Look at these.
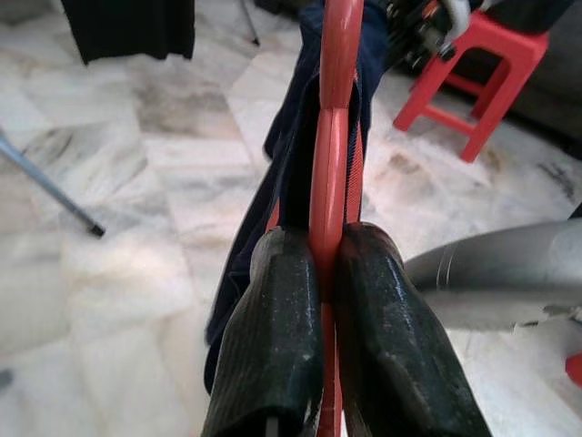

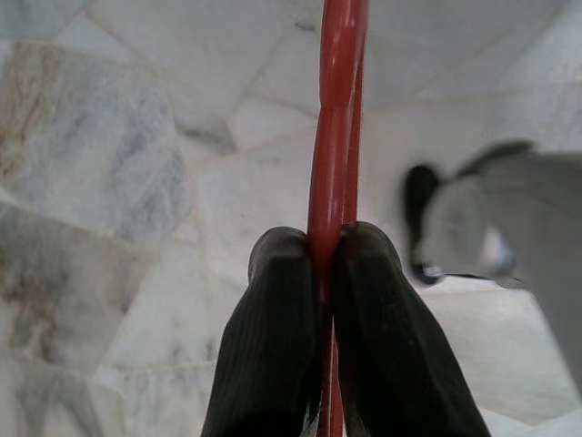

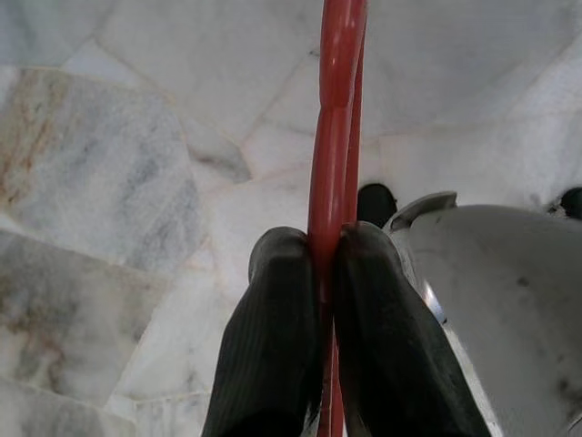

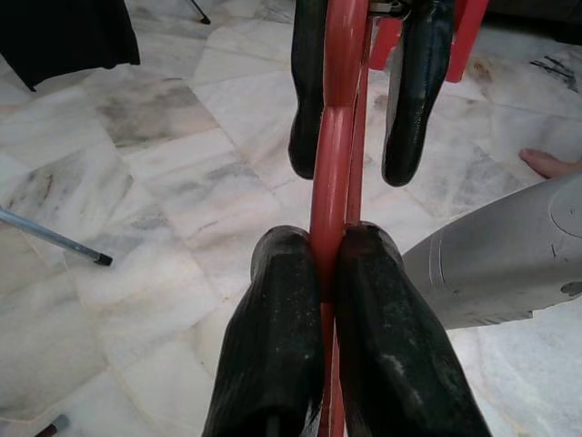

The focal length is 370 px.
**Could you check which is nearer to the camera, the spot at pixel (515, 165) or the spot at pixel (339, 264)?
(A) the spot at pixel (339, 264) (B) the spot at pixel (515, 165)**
A

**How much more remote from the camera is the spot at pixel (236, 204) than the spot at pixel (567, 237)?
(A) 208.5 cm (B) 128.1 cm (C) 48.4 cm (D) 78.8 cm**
D

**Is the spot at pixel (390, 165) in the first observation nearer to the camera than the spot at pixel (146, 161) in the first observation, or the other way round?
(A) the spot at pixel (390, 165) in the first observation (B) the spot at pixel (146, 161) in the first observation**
B

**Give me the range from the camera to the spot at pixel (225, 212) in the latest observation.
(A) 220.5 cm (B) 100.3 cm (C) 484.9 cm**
B

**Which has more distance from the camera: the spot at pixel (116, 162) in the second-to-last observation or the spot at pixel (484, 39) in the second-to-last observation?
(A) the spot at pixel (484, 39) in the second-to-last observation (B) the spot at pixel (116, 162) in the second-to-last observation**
B

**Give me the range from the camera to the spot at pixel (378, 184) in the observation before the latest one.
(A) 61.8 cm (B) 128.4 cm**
A

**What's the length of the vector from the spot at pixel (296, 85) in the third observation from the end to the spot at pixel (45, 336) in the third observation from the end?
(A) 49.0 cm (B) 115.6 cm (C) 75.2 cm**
C

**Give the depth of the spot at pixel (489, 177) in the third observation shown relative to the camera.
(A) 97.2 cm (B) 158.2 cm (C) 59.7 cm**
C

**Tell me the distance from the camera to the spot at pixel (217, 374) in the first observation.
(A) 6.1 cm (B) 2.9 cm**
A

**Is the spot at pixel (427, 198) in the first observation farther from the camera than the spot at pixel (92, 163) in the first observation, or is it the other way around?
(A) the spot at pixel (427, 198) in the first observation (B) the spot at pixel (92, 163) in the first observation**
A

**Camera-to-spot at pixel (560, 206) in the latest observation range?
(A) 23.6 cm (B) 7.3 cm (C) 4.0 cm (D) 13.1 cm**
A

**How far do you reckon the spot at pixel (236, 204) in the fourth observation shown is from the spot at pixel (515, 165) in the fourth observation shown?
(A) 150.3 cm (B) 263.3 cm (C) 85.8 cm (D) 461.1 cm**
C

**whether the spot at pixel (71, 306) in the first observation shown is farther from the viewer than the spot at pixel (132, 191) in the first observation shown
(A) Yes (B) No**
B

